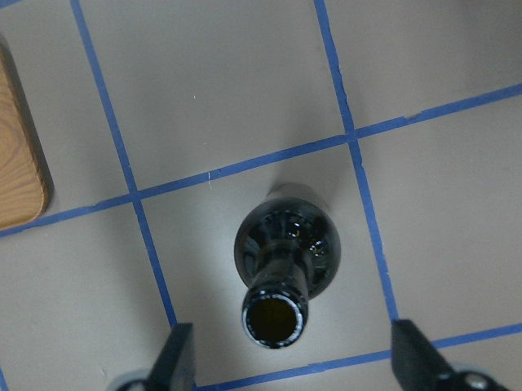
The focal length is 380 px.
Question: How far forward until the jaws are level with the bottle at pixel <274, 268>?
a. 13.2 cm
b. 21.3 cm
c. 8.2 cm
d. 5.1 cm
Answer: d

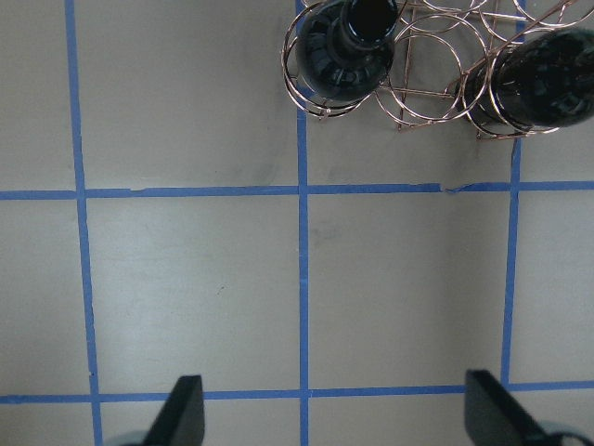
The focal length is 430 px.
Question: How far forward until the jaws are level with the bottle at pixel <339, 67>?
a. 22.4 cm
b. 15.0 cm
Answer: b

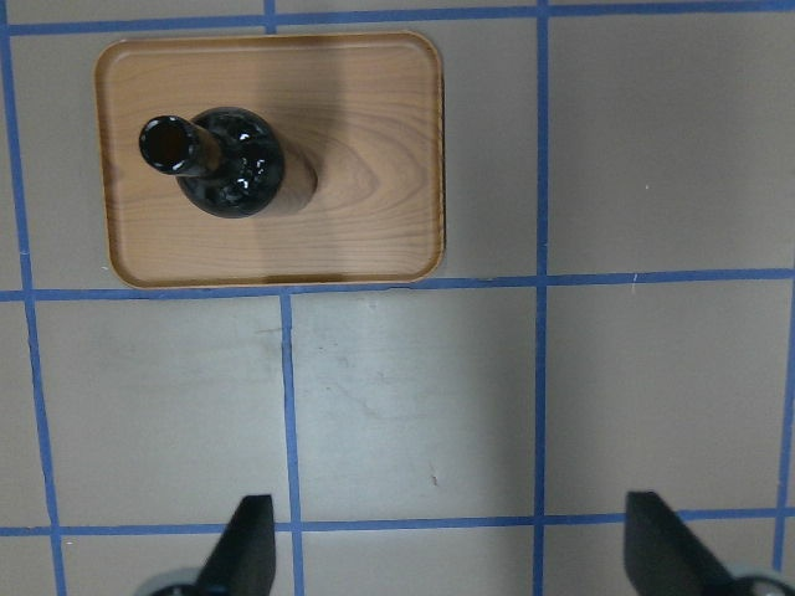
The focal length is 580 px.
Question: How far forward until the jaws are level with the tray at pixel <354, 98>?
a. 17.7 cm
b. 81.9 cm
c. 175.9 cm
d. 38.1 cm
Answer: d

